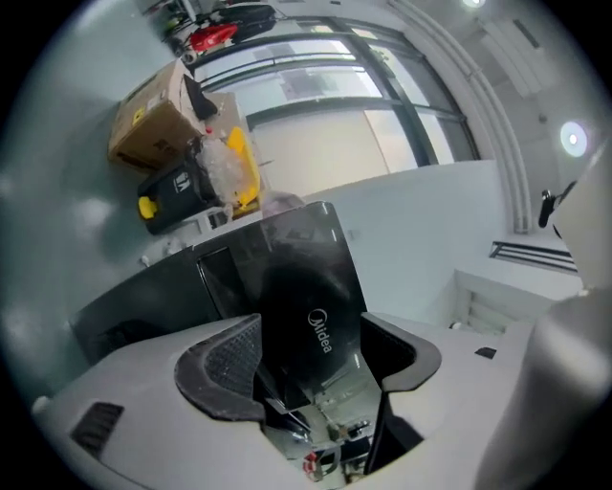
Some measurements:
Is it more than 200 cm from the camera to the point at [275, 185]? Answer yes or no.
no
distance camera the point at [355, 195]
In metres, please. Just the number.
1.011
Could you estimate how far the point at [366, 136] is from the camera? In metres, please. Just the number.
1.293
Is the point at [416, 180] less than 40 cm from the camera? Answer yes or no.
no
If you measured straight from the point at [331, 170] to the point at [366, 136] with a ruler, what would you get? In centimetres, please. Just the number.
61.7
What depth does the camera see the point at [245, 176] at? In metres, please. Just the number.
0.595
